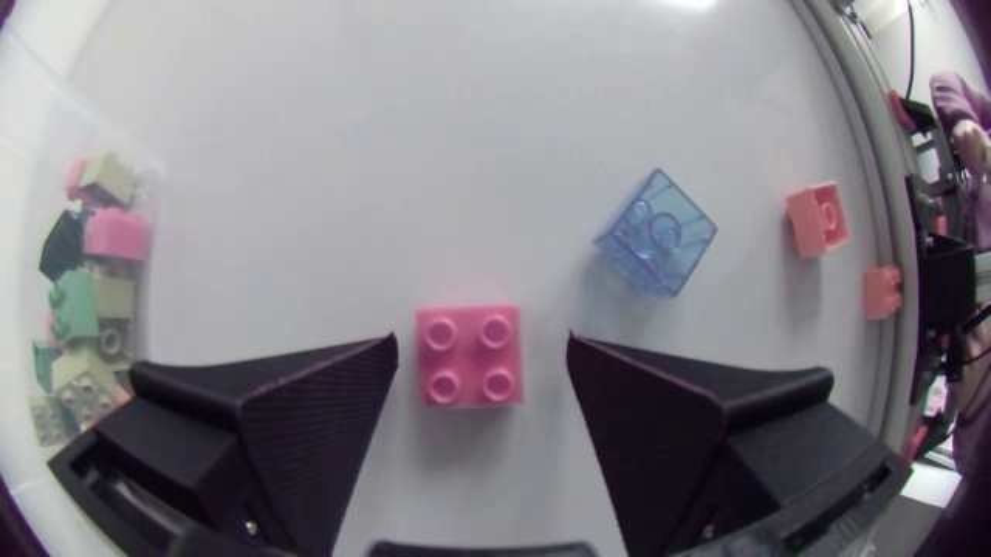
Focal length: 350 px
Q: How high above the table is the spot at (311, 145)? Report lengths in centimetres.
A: It's 0.0 centimeters up.
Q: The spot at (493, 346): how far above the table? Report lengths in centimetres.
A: Its height is 2.2 centimeters.
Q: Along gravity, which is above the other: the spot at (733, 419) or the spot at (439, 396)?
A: The spot at (733, 419) is higher.
